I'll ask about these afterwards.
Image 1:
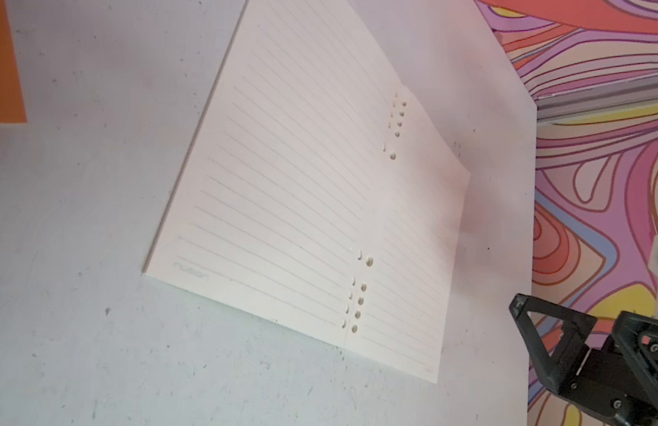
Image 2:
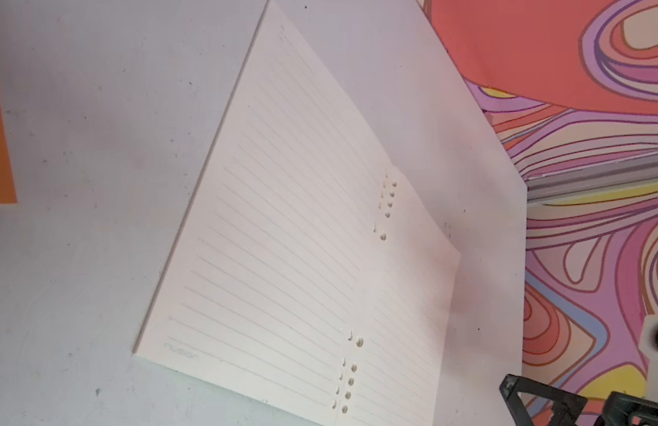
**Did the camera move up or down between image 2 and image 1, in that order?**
down

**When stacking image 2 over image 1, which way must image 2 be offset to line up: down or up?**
up

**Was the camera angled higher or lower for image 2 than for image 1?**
higher

